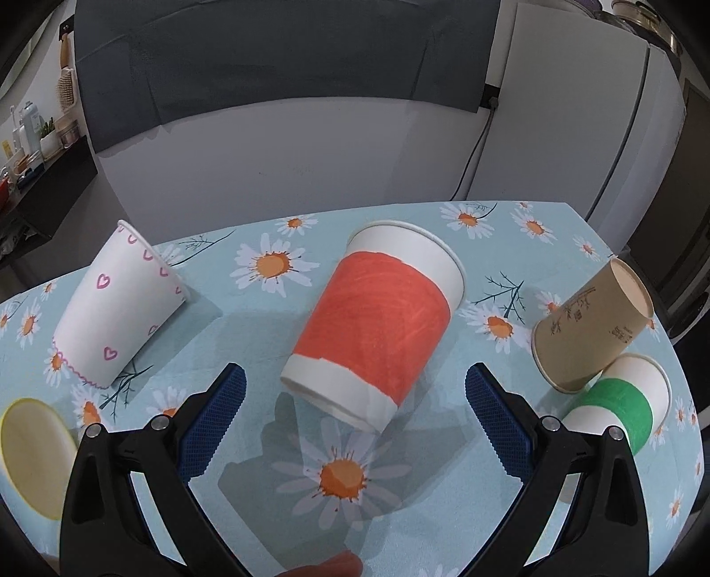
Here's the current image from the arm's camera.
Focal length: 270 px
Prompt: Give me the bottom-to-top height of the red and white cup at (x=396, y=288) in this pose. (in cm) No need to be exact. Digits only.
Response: 7

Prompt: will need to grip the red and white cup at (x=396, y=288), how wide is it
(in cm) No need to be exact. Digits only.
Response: 6

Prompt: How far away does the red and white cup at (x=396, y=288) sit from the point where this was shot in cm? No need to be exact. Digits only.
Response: 12

